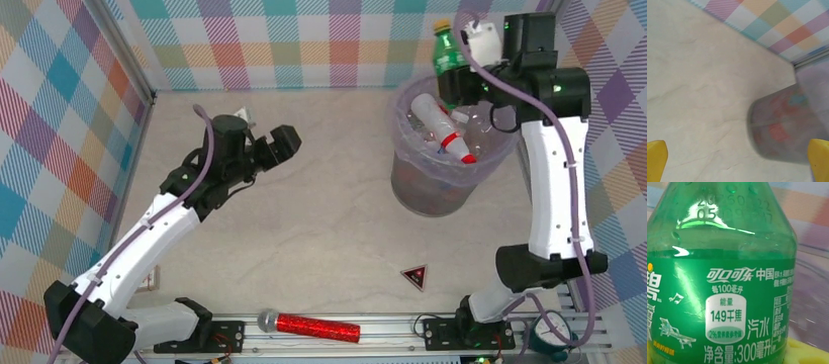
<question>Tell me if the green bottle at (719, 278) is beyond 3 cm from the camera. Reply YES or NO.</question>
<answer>YES</answer>
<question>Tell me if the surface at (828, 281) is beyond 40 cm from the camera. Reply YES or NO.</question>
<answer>YES</answer>
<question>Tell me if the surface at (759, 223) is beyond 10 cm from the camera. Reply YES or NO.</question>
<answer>NO</answer>
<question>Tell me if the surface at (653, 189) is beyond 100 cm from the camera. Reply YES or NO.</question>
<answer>NO</answer>
